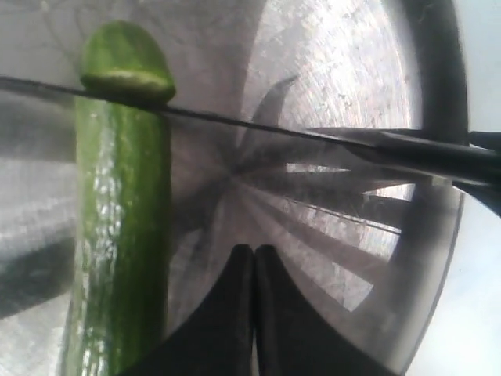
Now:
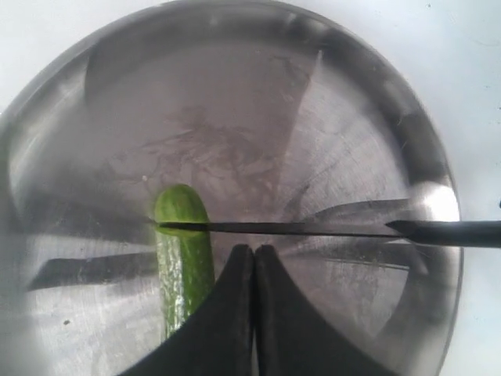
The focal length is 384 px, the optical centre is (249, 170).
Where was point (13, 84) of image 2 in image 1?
out of view
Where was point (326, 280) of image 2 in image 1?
[319, 218]
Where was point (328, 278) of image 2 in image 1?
[322, 216]
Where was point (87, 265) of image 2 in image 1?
out of view
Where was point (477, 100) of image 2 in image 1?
out of view
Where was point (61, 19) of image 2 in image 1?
out of view
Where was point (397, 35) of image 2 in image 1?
out of view
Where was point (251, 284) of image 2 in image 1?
on the gripper
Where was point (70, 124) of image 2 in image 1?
out of view
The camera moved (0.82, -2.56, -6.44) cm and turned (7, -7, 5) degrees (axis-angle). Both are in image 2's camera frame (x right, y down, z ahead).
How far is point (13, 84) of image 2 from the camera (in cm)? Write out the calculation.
Match in image 1: out of view, so can't triangulate
Depth ≈ 16.7 cm
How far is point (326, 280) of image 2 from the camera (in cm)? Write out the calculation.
Match in image 1: (319, 218)
Lens distortion: small
Without the rotation = (319, 218) rotated by (-7, 7, -5) degrees = (377, 260)
Parallax in x = 377 - 326 = 51 px
Pixels from centre = 377 - 249 = 128 px
Depth = (focal length · move right - pixels from centre · move ahead) / parallax = (384 · 0.82 - 128 · (-6.44)) / 51 = (314.88 - (-824.32)) / 51 = 1139.2 / 51 = 22.3 cm
